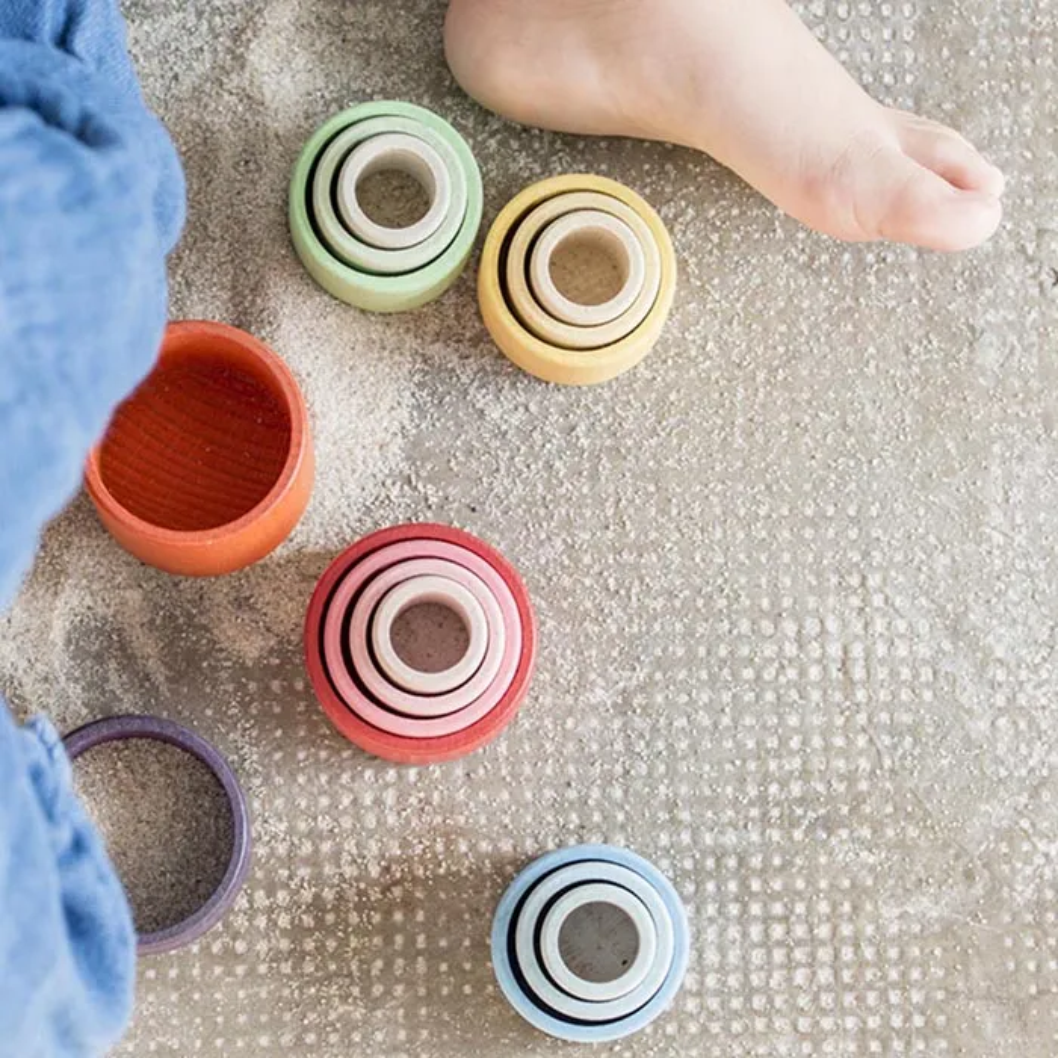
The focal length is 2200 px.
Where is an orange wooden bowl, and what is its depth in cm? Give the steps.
Location: (206, 454)
Edge pixels: (170, 572), (245, 333)
Size in pixels = sqrt((245 - 170)^2 + (572 - 333)^2) = 250 px
True size ≈ 7.1 cm
Distance = focal length * true size / size in pixels = 2200 * 7.1 / 250 = 62.5 cm
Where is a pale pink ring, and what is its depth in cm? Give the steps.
Location: (372, 706)
Edge pixels: (396, 733), (442, 540)
Size in pixels = sqrt((442 - 396)^2 + (733 - 540)^2) = 198 px
True size ≈ 5.5 cm
Distance = focal length * true size / size in pixels = 2200 * 5.5 / 198 = 61.1 cm
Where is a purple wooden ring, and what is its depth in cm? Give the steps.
Location: (235, 801)
Edge pixels: (141, 717), (219, 919)
Size in pixels = sqrt((219 - 141)^2 + (919 - 717)^2) = 217 px
True size ≈ 6.0 cm
Distance = focal length * true size / size in pixels = 2200 * 6.0 / 217 = 60.8 cm
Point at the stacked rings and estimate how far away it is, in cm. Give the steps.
Location: (387, 679)
Edge pixels: (417, 525), (420, 761)
Size in pixels = sqrt((420 - 417)^2 + (761 - 525)^2) = 236 px
True size ≈ 6.5 cm
Distance = focal length * true size / size in pixels = 2200 * 6.5 / 236 = 60.6 cm
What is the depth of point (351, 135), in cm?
62.4
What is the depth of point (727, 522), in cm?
64.5
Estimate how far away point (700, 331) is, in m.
0.652
